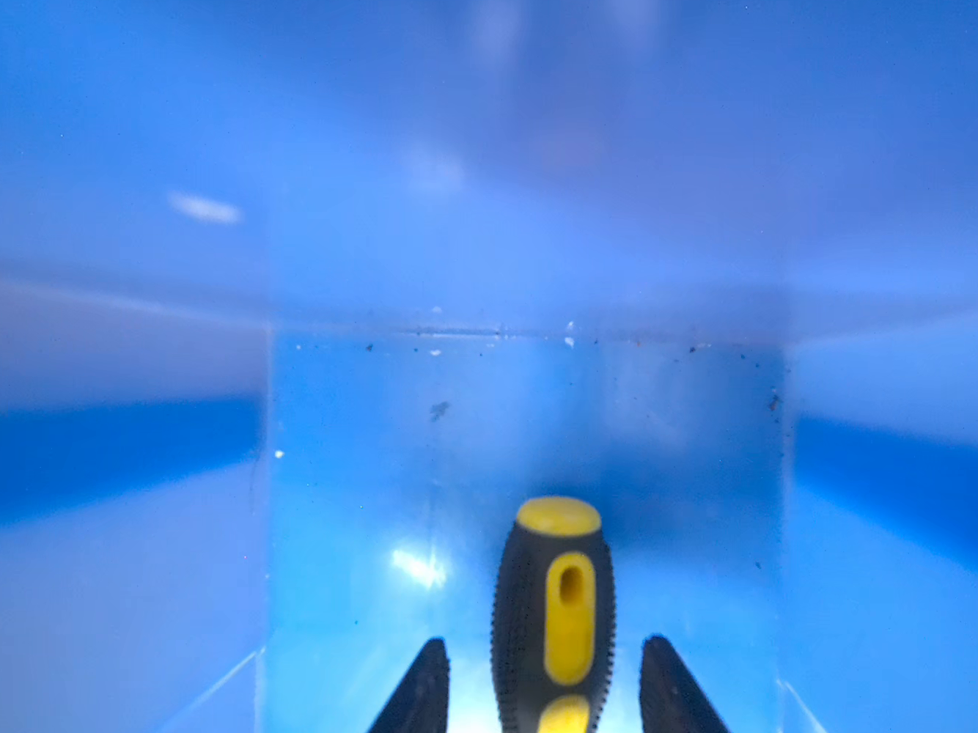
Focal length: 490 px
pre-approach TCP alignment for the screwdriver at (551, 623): Right: 0.000 m, then up: 0.008 m.
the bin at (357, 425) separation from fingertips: 0.069 m.
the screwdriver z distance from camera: 0.093 m.
